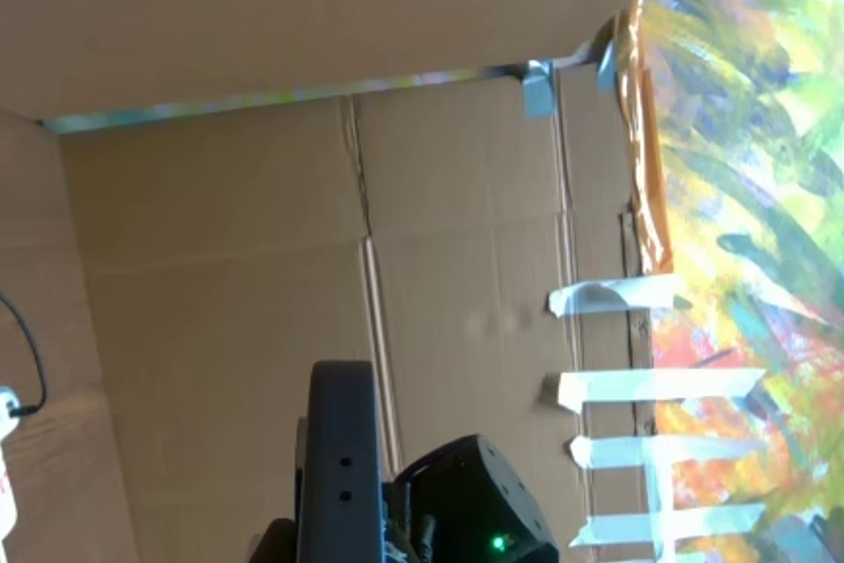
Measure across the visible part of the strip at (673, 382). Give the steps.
Actual size ≈ 33.4 cm
Edge pixels: (557, 394), (764, 374)
Apparent size = √((764 - 557)² + (394 - 374)²) = 208 px
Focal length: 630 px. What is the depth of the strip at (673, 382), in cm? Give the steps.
Distance from the camera = focal length · actual size / apparent size = 630 · 33.4 / 208 = 101.2 cm
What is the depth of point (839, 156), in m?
0.94
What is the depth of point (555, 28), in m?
0.73
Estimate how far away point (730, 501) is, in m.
1.03
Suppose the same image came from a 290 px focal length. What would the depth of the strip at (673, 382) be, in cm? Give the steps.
Distance from the camera = focal length · actual size / apparent size = 290 · 33.4 / 208 = 46.6 cm
